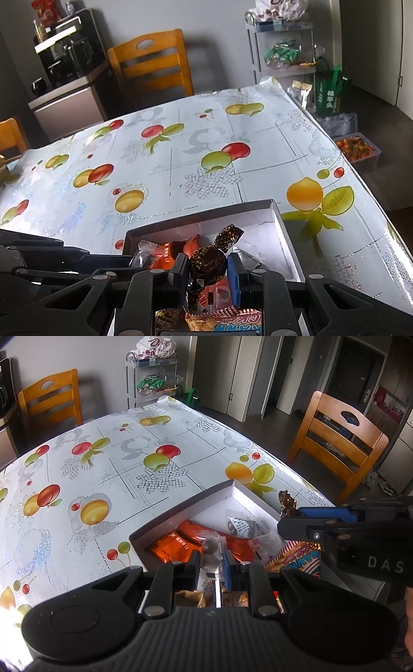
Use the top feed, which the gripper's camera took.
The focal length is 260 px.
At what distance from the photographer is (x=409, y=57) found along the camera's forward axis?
152.9 cm

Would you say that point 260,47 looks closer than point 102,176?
No

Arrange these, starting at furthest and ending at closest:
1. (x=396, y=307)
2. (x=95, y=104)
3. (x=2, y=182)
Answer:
(x=95, y=104) → (x=2, y=182) → (x=396, y=307)

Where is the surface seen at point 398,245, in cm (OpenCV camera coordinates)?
(20.8, 7.7, 21.4)

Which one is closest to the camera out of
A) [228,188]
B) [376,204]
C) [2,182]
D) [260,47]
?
[376,204]

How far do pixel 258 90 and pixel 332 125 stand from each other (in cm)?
104.4

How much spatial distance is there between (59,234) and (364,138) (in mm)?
1661

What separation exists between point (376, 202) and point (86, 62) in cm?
144.6

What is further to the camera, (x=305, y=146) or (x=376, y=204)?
(x=305, y=146)

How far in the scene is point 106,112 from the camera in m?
1.278

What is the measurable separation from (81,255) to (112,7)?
59.22 inches

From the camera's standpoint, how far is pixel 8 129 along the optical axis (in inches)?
27.95

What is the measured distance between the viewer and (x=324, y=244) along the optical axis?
279 mm

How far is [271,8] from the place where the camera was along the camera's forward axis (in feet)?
3.513

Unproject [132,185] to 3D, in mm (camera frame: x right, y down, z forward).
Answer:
(-134, 30, 458)

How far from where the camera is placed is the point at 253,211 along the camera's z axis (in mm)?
317

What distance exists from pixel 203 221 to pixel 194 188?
0.100 metres

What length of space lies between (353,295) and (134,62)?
154.1cm

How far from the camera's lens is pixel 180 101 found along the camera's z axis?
2.312 ft

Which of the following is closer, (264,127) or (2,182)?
(264,127)

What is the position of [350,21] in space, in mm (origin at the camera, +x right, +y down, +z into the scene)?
(1325, -1422, 1875)

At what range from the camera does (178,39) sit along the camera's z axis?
49.78 inches

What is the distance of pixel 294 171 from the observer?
0.389 meters
